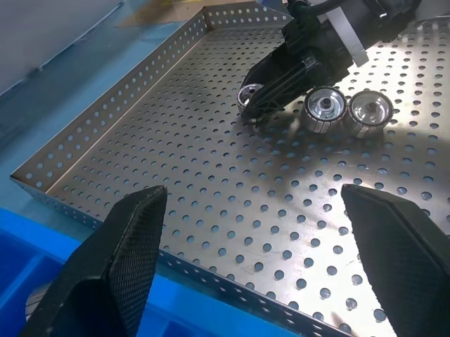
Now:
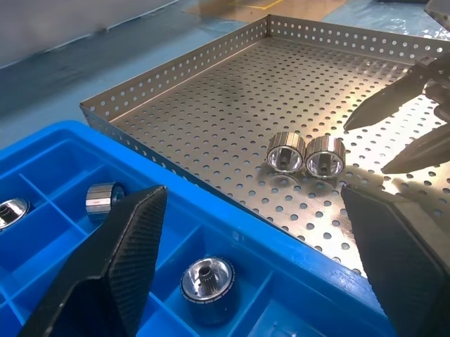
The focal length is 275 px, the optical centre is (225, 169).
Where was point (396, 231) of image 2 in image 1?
on the gripper
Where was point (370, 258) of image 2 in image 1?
on the gripper
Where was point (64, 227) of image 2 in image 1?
out of view
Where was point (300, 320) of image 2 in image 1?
out of view
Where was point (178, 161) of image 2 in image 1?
hidden
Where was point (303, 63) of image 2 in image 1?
[254, 51]
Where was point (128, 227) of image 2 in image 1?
on the gripper
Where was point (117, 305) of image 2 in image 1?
on the gripper
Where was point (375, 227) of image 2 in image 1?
on the gripper
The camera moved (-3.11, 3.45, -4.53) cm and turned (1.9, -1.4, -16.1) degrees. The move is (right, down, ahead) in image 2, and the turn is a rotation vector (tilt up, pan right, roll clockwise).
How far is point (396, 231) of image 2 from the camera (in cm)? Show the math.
In image 1: it moves with the camera, so can't triangulate
Estimated depth ≈ 7.1 cm
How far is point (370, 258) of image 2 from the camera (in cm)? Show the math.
In image 1: it moves with the camera, so can't triangulate
Estimated depth ≈ 8.3 cm
